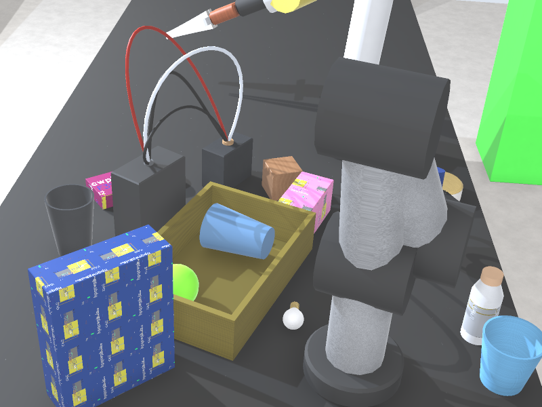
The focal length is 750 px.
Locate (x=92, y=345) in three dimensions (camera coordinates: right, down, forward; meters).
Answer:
(-0.219, 0.174, 0.916)

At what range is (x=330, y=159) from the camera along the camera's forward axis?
60.99 inches

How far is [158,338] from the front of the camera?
0.99 m

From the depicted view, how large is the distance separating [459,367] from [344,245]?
1.030 ft

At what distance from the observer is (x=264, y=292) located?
1.10 meters

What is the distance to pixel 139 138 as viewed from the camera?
1.20 m

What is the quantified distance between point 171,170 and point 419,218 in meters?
0.51

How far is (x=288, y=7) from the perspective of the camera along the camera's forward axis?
1612mm

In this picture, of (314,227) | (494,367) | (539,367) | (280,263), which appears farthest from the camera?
(539,367)

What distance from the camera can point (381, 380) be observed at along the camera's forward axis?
39.05 inches

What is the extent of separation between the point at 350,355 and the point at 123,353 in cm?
29.4

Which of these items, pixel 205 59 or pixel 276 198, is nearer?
pixel 276 198

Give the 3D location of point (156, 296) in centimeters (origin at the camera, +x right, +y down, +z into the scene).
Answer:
(-14.5, 11.8, 94.8)

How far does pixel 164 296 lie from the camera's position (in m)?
0.96

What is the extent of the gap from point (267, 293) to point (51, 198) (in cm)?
38.6

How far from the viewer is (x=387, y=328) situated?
0.97 m

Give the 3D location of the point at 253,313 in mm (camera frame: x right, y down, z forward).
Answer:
(-26, 158, 1080)

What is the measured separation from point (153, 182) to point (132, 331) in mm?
317

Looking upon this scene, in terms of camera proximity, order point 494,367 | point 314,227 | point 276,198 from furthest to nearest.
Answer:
point 276,198 > point 314,227 > point 494,367

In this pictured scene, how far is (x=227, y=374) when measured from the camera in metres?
1.03

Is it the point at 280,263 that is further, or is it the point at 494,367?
the point at 280,263

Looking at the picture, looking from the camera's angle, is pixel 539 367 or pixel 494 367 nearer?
pixel 494 367

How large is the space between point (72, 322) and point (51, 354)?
0.194ft
